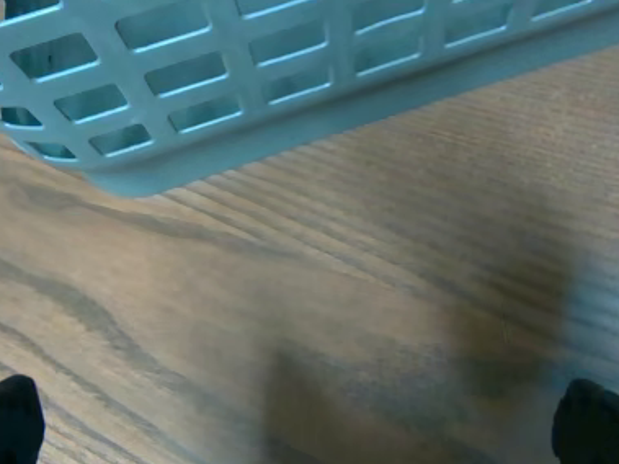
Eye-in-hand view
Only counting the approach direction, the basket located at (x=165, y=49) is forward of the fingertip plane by 0.10 m.
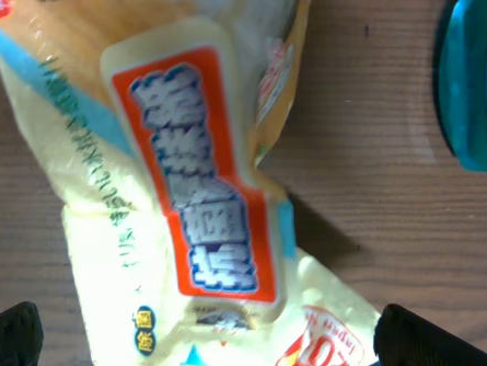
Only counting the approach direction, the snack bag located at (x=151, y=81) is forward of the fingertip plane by 0.04 m.
